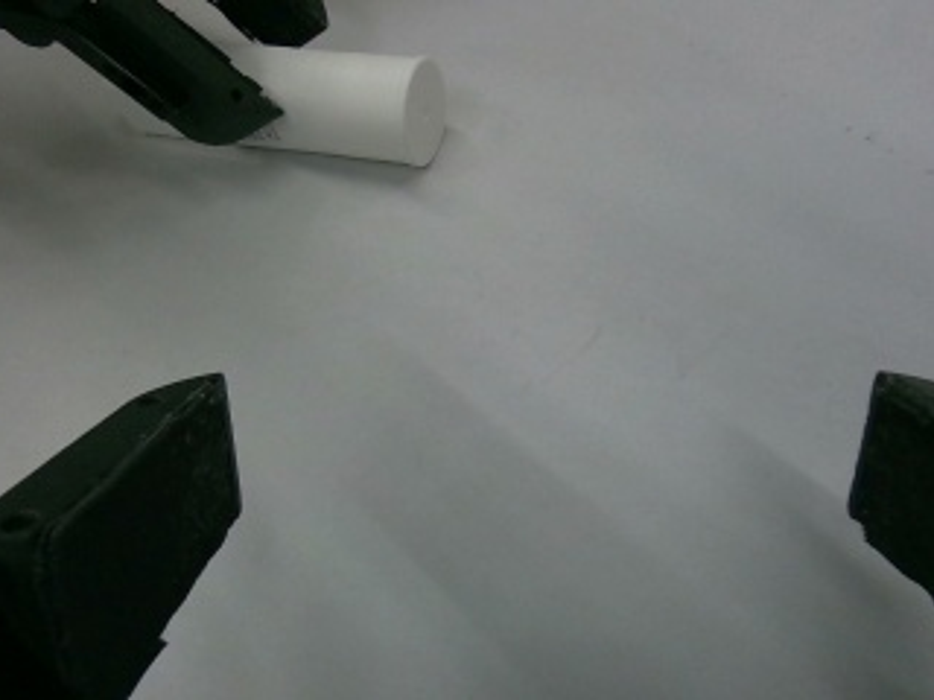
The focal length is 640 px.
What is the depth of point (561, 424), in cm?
12.4
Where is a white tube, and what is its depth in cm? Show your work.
Pixel: (363, 103)
Endpoints: (327, 154), (336, 52)
Apparent size = √((336 − 327)² + (154 − 52)²) = 102 px
True size ≈ 2.3 cm
Depth = focal length × true size / apparent size = 640 × 2.3 / 102 = 14.4 cm
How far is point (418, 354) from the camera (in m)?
0.14
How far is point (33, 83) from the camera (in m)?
0.20
